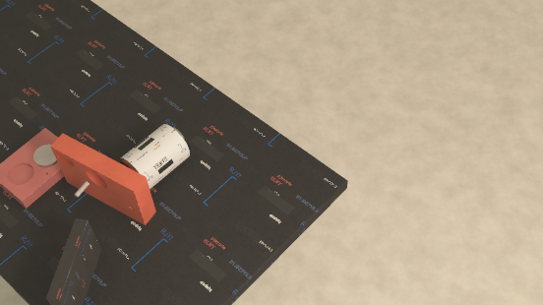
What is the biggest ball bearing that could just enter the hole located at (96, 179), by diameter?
0.045 m
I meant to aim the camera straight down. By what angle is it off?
36°
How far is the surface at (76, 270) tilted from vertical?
1°
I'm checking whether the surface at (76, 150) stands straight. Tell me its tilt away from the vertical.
90°
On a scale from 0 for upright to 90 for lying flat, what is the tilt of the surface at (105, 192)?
1°
